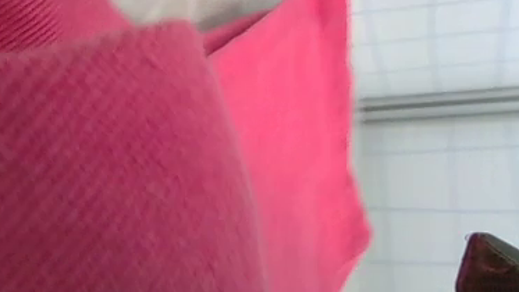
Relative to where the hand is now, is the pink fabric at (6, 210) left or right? The pink fabric at (6, 210)? left.
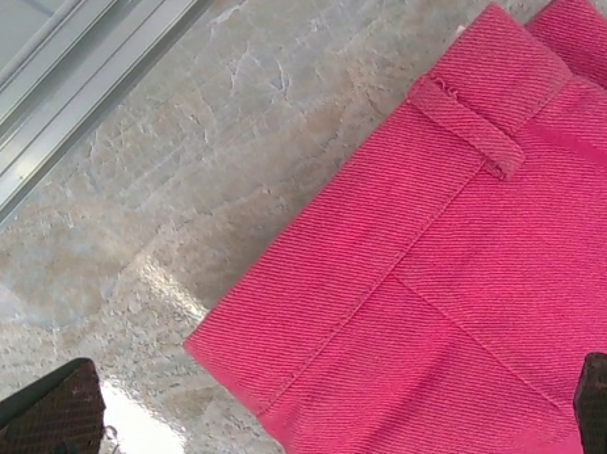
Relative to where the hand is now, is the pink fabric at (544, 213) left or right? The pink fabric at (544, 213)? right.
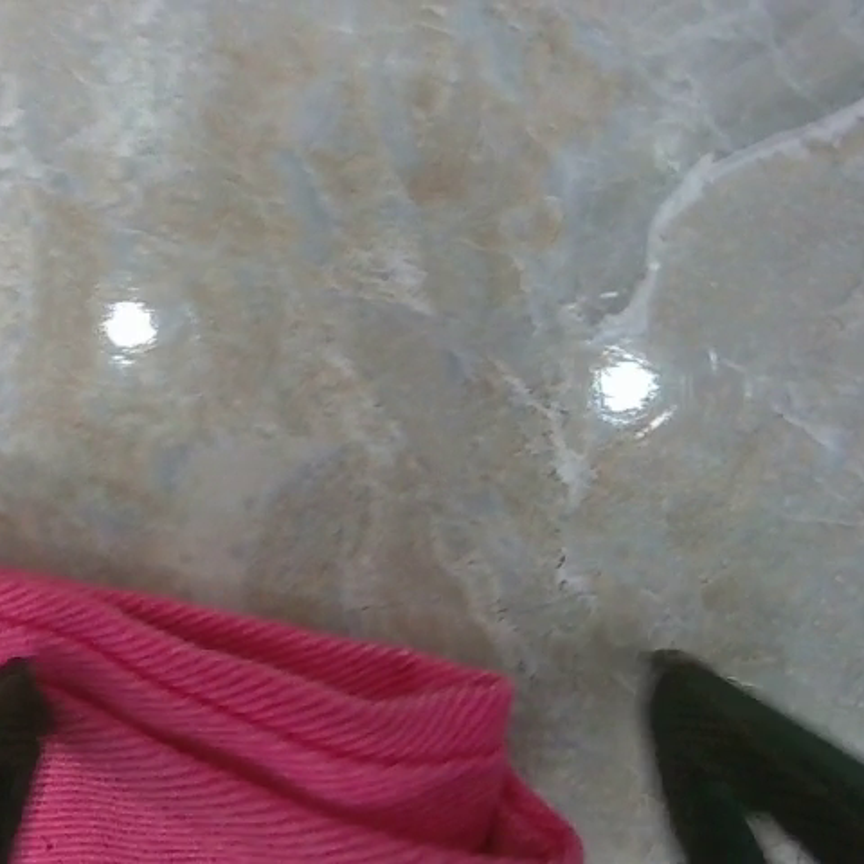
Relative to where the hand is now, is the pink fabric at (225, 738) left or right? The pink fabric at (225, 738)? left.
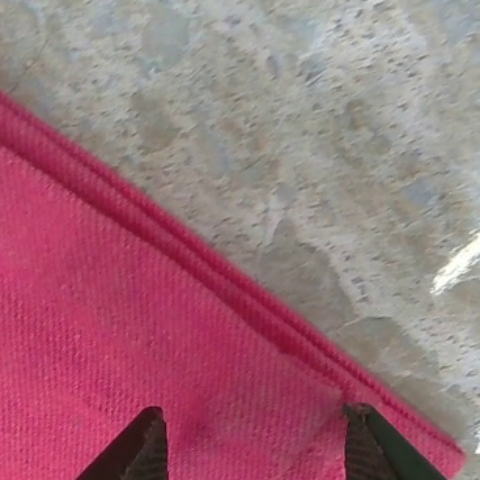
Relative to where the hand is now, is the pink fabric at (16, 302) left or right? The pink fabric at (16, 302)? left.
